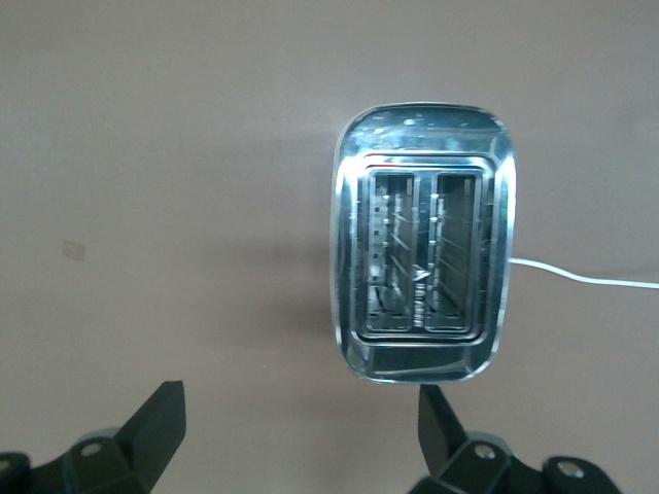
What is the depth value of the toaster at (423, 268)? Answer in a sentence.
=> The toaster at (423, 268) sits 34.7 centimetres from the camera.
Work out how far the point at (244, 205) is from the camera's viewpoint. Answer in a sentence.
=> In this image, the depth of the point at (244, 205) is roughly 52.2 centimetres.
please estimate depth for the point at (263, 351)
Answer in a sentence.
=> Seen from the camera, the point at (263, 351) lies at a depth of 55.5 centimetres.
